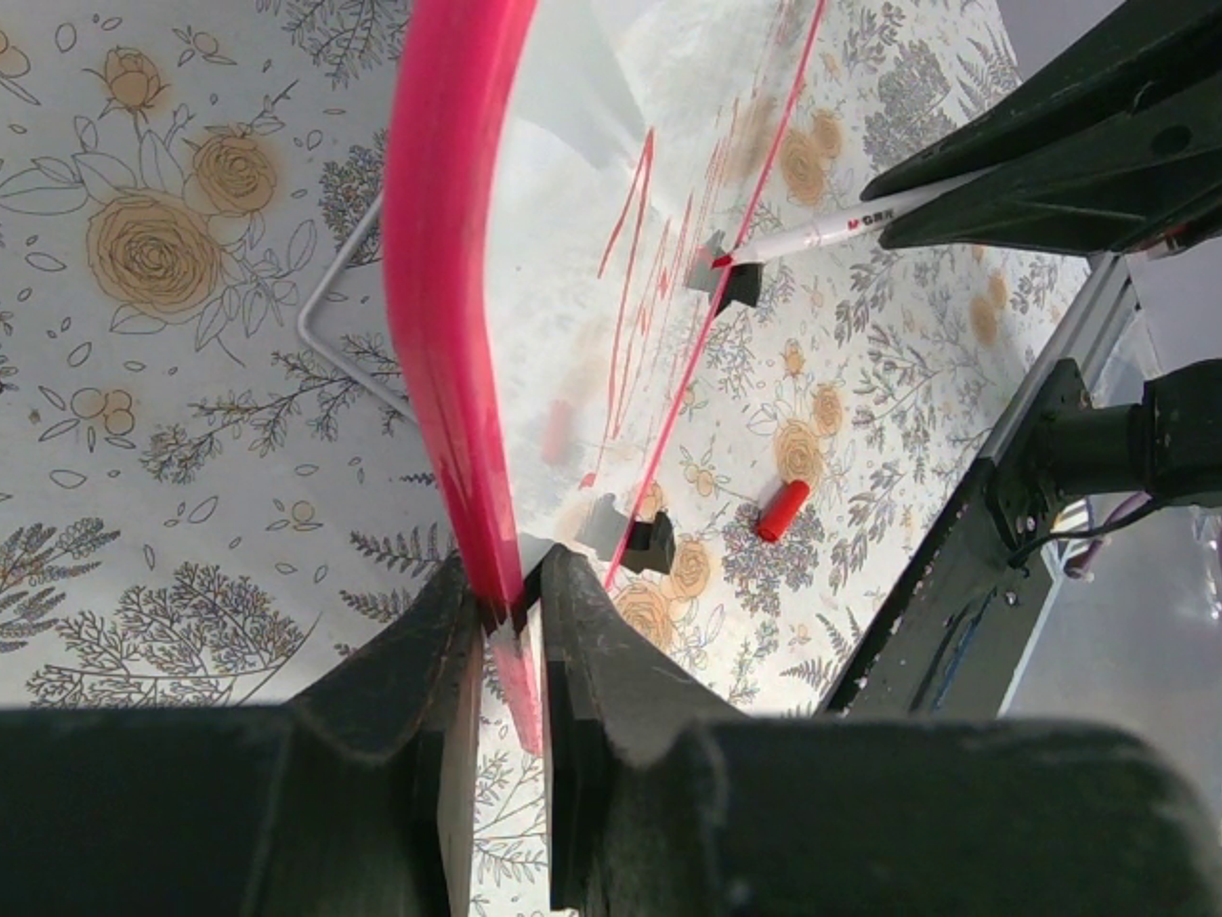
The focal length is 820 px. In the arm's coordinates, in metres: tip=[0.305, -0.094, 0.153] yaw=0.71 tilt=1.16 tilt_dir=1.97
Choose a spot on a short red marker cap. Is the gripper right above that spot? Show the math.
Short red marker cap: pixel (783, 507)
Where the gripper would land: (267, 591)
Offset right in the picture ≈ 0.260 m
Offset up in the picture ≈ 0.049 m
Picture right, in the arm's axes = (cos(yaw), sin(yaw)) = (cos(0.71), sin(0.71)) = (0.758, 0.652)
Picture up, in the arm's axes = (-sin(yaw), cos(yaw)) = (-0.652, 0.758)
Move = offset right * picture right + offset up * picture up = 0.260 * (0.758, 0.652) + 0.049 * (-0.652, 0.758) = (0.165, 0.207) m
Goal = tip + move = (0.305, -0.094) + (0.165, 0.207) = (0.470, 0.113) m
Distance to move = sqrt(0.165^2 + 0.207^2) = 0.265 m
Lined up (within 0.02 m)? 0.265 >= 0.02, so no
